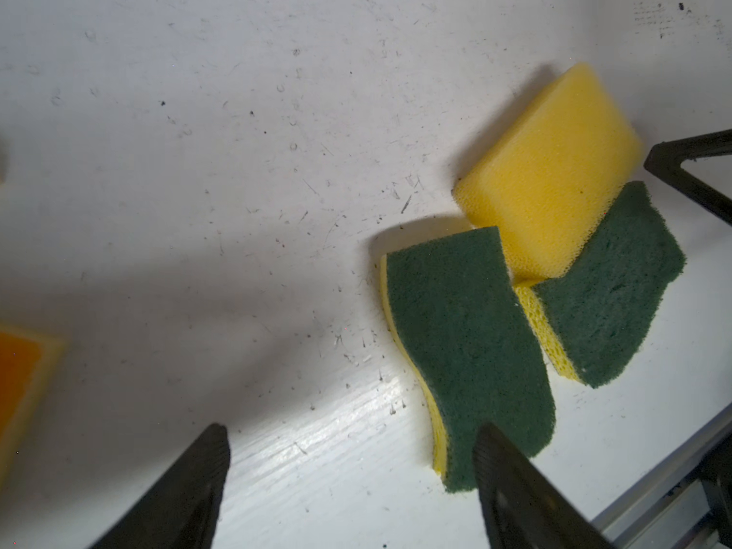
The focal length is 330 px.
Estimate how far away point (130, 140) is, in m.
0.145
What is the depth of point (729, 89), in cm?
27.9
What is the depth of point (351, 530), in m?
0.158
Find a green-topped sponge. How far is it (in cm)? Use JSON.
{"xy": [455, 316], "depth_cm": 15.8}
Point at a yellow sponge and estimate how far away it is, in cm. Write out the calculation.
Location: (542, 187)
Edge pixels: (506, 133), (601, 218)
Span in the image = sqrt((601 - 506)**2 + (218 - 133)**2) = 127 px
Actual span ~ 7.4 cm
Distance from the camera = focal length * actual span / span in the image = 330 * 7.4 / 127 = 19.2 cm
